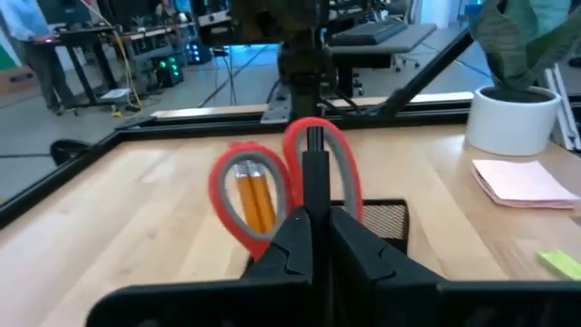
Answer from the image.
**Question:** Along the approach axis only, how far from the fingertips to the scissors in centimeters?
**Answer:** 3.1 cm.

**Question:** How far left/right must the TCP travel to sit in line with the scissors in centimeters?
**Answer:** Left by 2.9 cm.

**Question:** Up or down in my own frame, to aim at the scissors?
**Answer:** Up.

